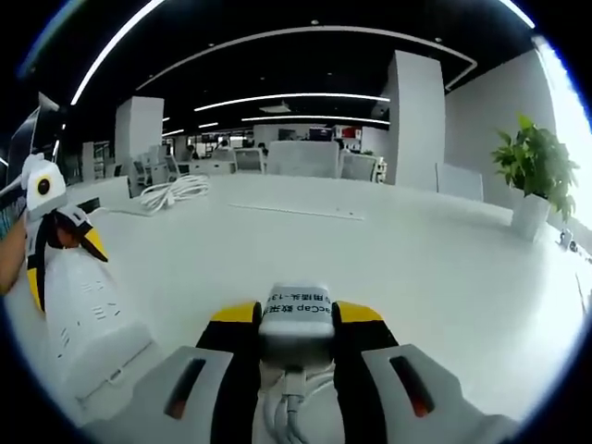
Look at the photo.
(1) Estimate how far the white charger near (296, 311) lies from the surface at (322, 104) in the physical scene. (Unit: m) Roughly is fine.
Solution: 5.07
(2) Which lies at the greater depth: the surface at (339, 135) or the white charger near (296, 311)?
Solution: surface at (339, 135)
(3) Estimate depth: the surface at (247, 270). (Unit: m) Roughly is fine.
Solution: 0.19
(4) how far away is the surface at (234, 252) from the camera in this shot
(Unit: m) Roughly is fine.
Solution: 0.23
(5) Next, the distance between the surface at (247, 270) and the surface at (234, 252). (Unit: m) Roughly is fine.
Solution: 0.04
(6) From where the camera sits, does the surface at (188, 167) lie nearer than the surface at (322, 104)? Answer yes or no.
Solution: Yes
